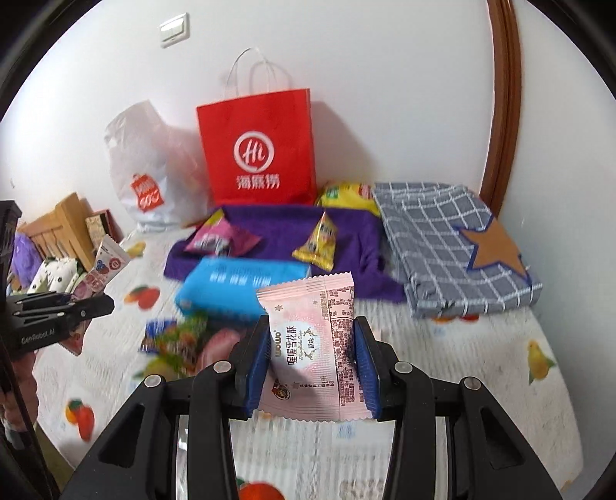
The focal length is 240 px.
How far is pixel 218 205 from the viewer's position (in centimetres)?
49.9

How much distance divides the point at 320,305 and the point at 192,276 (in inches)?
8.80

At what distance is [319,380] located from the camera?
0.316ft

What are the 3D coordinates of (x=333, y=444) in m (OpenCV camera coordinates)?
(0.018, 0.164, 0.166)

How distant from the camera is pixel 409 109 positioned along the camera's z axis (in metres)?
0.42

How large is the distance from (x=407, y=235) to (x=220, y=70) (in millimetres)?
539

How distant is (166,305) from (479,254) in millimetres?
525

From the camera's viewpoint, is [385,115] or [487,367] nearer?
[487,367]

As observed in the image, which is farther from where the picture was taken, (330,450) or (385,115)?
(385,115)

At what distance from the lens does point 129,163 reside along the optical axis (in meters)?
0.37

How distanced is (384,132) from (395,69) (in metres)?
0.16

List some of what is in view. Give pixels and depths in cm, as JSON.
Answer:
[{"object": "folded grey checked cloth", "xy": [454, 246], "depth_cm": 36.5}, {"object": "flat pink pastry packet", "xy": [312, 342], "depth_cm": 10.4}]

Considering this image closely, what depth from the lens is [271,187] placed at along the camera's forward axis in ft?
1.52

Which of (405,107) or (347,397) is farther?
(405,107)

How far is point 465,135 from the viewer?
0.43 m

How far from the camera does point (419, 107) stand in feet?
1.36

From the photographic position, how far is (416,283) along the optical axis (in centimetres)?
27.6

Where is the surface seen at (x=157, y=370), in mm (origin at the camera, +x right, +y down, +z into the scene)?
(-191, 134, 222)
